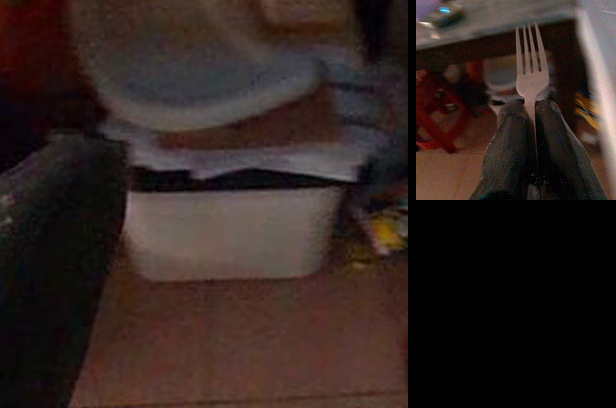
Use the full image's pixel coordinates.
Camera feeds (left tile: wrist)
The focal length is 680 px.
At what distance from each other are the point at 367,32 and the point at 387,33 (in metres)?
0.035

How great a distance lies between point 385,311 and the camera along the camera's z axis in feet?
3.219

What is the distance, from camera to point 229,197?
83.2 cm

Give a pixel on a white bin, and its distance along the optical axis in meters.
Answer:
(215, 199), 0.834 meters

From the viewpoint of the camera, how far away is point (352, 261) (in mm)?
1040

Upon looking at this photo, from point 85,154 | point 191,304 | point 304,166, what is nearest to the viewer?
point 85,154

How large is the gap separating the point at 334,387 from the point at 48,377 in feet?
2.883

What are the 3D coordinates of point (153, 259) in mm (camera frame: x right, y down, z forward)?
(-66, 74, 952)

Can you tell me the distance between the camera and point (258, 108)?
0.825m

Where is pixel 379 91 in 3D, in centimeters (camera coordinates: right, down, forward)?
(23.0, -14.7, 86.0)

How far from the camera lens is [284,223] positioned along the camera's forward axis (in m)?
0.863

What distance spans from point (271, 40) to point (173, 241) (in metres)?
0.296

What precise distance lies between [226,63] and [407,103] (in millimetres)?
245

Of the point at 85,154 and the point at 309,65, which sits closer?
the point at 85,154

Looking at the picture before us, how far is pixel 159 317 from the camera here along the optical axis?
0.989 meters

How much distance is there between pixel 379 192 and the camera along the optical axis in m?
0.909

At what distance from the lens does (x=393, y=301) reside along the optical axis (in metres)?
0.991
